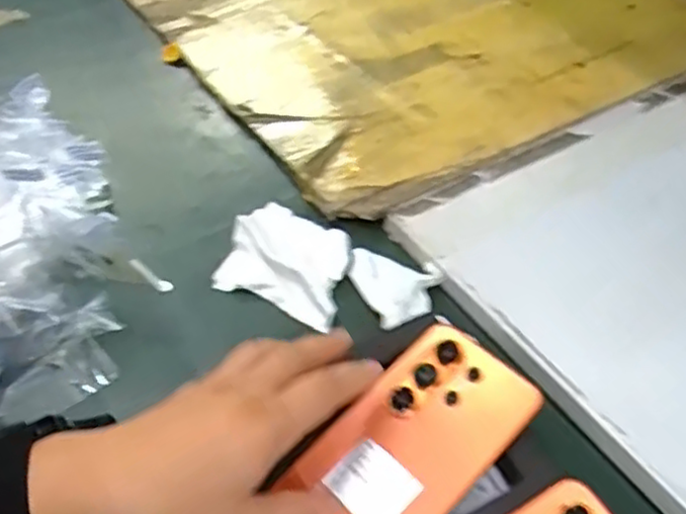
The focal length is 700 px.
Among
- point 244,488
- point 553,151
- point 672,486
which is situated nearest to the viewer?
point 244,488

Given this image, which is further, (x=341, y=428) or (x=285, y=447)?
(x=341, y=428)

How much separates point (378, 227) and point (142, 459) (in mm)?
279

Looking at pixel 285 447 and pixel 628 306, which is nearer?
pixel 285 447

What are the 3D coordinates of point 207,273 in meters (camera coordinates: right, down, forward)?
(-0.099, 0.012, 0.516)

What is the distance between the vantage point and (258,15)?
70.7cm

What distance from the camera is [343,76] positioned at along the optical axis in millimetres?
649

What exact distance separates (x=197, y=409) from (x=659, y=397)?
273 mm

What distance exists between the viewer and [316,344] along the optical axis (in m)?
0.391

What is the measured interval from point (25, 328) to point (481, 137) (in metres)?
0.376

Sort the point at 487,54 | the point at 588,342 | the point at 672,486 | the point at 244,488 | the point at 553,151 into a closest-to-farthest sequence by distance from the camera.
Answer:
the point at 244,488, the point at 672,486, the point at 588,342, the point at 553,151, the point at 487,54

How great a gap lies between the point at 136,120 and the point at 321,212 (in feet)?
0.664

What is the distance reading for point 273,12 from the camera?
713mm

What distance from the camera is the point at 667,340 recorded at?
1.455ft

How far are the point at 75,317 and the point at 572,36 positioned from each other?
0.524 metres

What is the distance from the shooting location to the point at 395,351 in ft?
1.405

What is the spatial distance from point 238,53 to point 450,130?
0.218 metres

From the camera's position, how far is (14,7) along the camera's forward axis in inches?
27.28

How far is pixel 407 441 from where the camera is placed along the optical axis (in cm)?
39.1

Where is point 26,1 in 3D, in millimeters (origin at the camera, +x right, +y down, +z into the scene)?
(-313, -253, 697)

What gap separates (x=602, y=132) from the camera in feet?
1.908

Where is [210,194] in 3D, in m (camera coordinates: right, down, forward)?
(-0.105, -0.049, 0.559)
